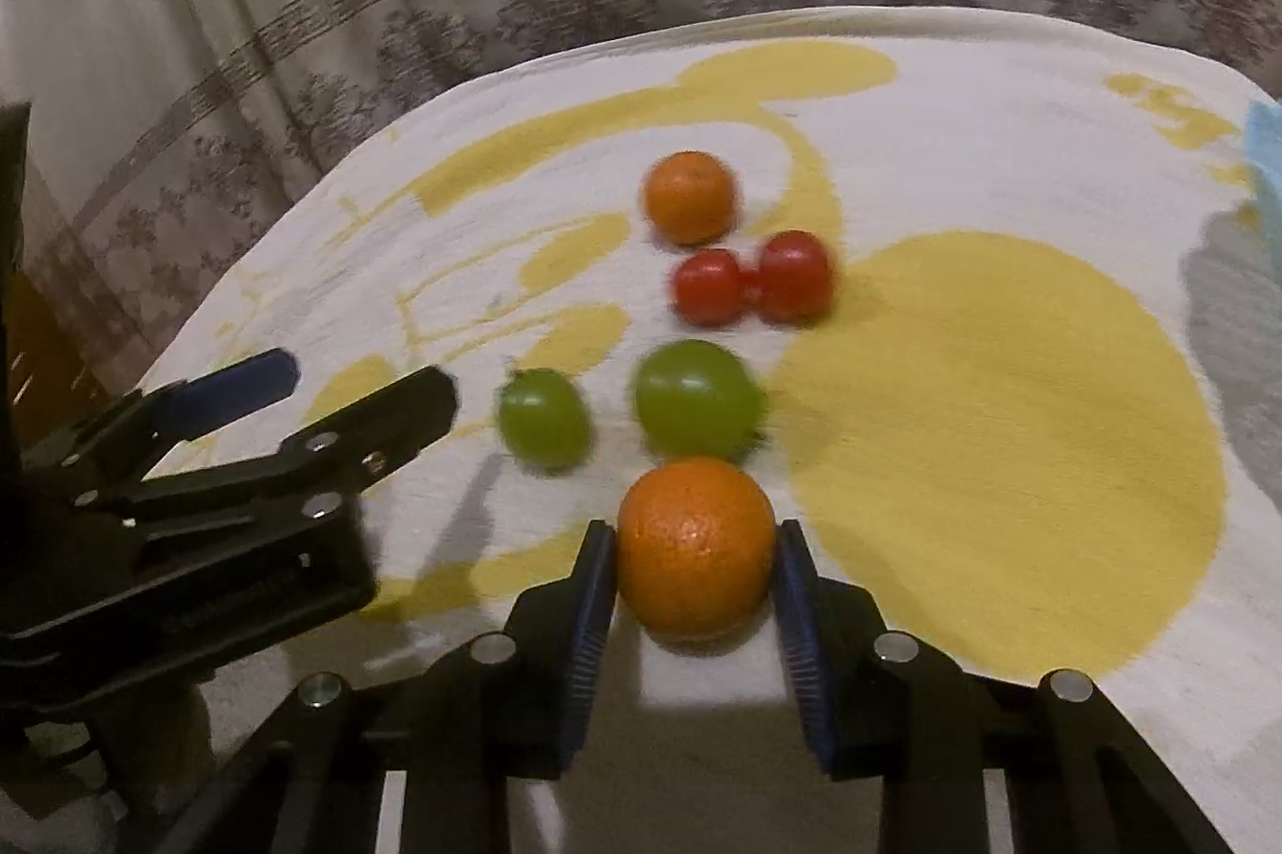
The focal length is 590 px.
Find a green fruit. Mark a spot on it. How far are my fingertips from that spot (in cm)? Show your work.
Where the fingertips would meet: pixel (693, 555), depth ≈ 12.9 cm
Green fruit: pixel (697, 401), depth ≈ 14.8 cm
Forward = object depth − fingertip depth = 14.8 − 12.9 = 1.9 cm
Right of the fingertips ≈ 0.1 cm
Down from the fingertips ≈ -3.4 cm
Total distance = √(forward² + right² + down²) = √(1.9² + 0.1² + (-3.4)²) = 3.9 cm
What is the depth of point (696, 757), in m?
0.11
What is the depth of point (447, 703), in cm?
6.4
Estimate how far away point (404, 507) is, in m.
0.18
